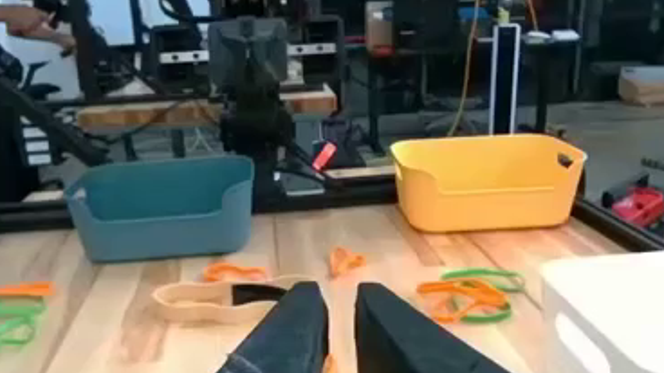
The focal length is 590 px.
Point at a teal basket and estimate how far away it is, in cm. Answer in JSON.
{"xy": [156, 227], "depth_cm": 61.7}
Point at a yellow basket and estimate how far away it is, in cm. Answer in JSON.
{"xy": [477, 195], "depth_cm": 63.2}
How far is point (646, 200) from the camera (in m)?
2.04
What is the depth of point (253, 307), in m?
0.51
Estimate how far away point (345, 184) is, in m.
0.80
